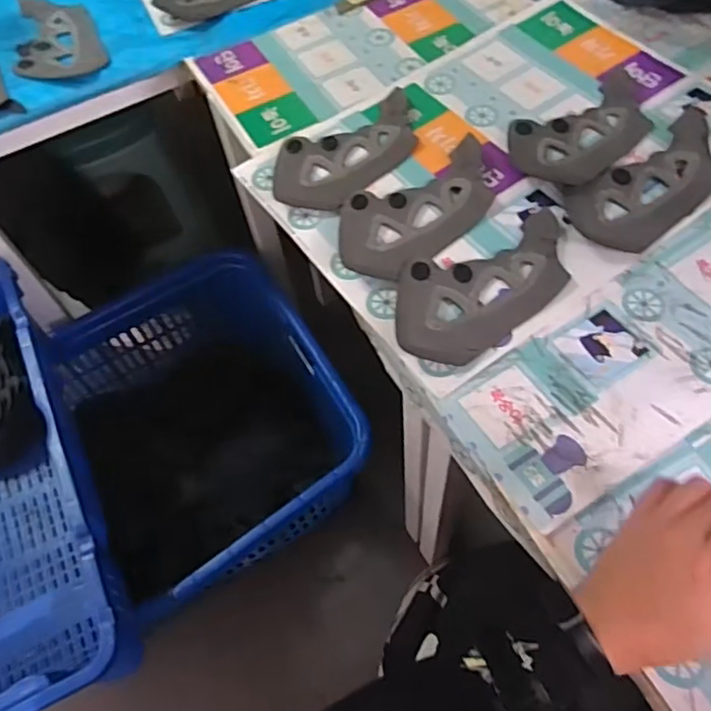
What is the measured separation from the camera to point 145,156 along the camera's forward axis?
1.366 metres

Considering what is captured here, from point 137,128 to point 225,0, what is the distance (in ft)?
1.587

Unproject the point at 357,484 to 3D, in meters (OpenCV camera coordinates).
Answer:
(0.005, 0.257, 1.248)

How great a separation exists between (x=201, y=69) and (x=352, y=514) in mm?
840

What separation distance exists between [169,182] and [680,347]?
1174 millimetres

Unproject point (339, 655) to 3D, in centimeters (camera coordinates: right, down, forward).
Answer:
(-3.3, 61.4, 127.8)

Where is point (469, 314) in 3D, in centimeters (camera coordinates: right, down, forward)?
(11.3, -4.1, 61.7)

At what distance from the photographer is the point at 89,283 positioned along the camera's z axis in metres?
1.410

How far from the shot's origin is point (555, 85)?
0.794m

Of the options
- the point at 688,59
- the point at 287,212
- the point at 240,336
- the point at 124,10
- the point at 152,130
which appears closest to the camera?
the point at 287,212

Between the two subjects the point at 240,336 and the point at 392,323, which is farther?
the point at 240,336

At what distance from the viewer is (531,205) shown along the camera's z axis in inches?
27.23

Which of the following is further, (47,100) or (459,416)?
(47,100)

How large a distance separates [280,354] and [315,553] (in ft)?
1.369

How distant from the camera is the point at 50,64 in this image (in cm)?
89.5

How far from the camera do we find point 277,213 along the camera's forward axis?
70.9 centimetres

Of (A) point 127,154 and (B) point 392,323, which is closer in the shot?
(B) point 392,323

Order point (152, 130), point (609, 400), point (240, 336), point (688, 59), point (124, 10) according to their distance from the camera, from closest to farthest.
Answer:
point (609, 400) → point (688, 59) → point (124, 10) → point (240, 336) → point (152, 130)

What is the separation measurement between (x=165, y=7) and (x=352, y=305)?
1.963 ft

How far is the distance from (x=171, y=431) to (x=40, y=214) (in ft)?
1.713

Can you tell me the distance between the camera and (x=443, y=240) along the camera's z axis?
676mm

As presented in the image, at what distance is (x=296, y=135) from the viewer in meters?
0.778

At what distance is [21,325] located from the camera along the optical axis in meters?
0.934
